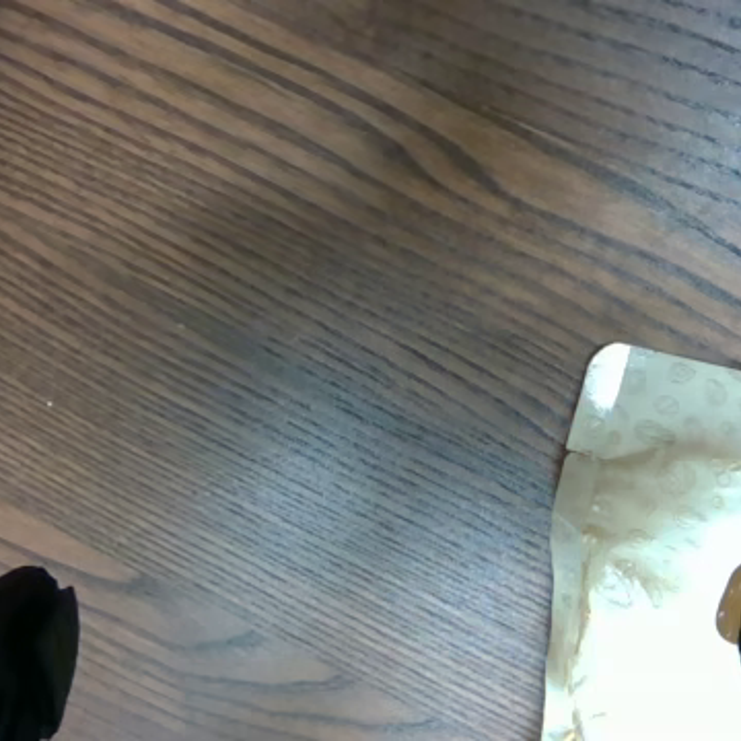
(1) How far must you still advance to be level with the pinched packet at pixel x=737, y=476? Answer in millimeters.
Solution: 61 millimeters
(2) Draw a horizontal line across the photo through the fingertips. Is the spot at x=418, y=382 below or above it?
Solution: above
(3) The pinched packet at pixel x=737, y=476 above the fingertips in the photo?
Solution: yes
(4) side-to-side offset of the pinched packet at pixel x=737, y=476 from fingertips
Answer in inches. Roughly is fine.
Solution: 3 inches to the right
